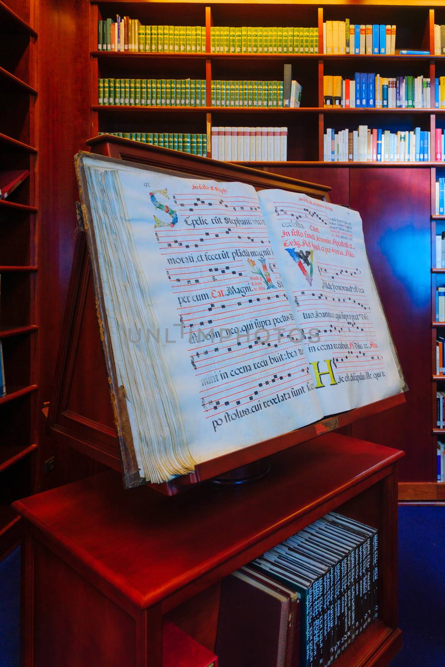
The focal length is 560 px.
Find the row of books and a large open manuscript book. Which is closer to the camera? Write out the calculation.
Row of books: at (148, 36), depth ≈ 360.7 cm
Large open manuscript book: at (225, 313), depth ≈ 125.6 cm
Compare the depths: 125.6 < 360.7
Answer: large open manuscript book
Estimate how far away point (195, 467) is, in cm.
109.2
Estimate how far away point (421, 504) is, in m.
3.511
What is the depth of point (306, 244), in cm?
154.6
